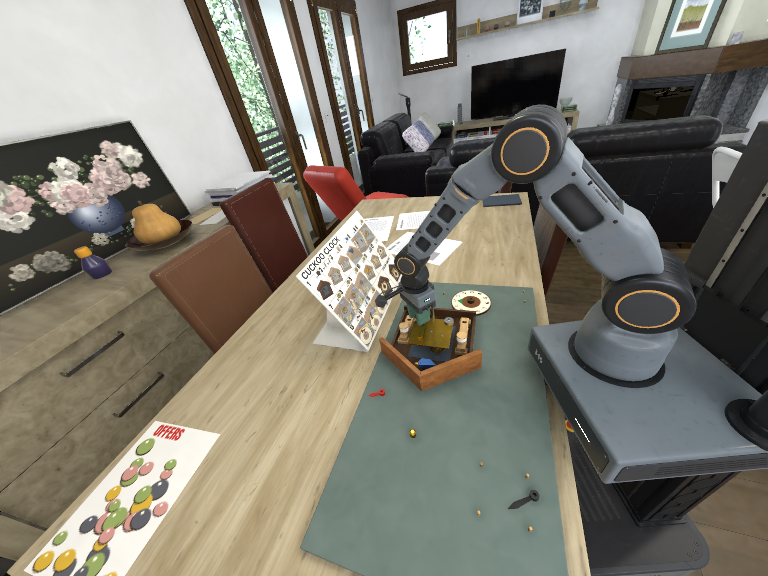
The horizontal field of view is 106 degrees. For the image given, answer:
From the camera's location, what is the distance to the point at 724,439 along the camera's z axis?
44.4 centimetres

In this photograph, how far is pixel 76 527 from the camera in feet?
1.967

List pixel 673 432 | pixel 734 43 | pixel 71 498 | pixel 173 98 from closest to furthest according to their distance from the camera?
pixel 673 432 < pixel 71 498 < pixel 173 98 < pixel 734 43

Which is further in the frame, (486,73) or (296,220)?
(486,73)

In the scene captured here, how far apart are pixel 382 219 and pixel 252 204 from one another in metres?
0.689

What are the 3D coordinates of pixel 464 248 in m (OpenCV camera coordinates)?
(0.344, -0.169, 1.240)

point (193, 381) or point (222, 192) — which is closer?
point (193, 381)

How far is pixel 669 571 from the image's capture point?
2.496 feet

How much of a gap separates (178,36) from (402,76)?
4.420 metres

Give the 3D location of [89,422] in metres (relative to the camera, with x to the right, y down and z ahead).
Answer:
(-1.053, 0.481, 1.039)

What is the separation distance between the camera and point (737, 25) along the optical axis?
3.068 m

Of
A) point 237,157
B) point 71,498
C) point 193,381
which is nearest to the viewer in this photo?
point 193,381

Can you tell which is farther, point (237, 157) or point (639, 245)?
point (237, 157)

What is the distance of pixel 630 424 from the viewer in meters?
0.482

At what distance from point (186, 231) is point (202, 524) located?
1.220m

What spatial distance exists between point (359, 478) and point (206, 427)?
0.435 meters

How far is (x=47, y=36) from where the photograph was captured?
1.173 m

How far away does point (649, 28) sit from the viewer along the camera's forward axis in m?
3.642

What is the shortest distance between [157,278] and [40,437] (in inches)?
24.07

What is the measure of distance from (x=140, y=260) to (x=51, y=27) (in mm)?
986

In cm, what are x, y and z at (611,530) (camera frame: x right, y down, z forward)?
(65.4, 69.8, 83.6)

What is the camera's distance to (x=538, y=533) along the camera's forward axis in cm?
47.2

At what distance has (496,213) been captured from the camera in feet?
4.794
